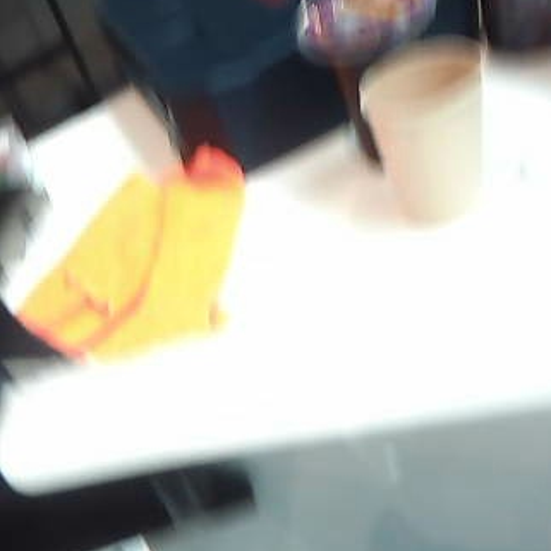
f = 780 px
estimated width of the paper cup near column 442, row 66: 3 in
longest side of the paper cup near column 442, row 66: 5 in
